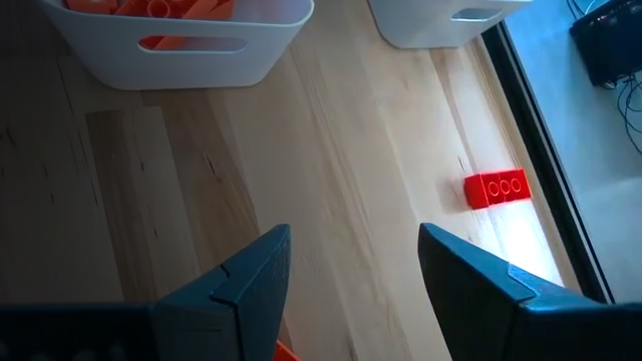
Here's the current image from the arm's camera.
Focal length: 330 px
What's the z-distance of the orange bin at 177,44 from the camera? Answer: 18.4 cm
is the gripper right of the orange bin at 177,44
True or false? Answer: True
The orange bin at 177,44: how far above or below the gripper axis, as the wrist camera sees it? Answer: 6.4 cm up
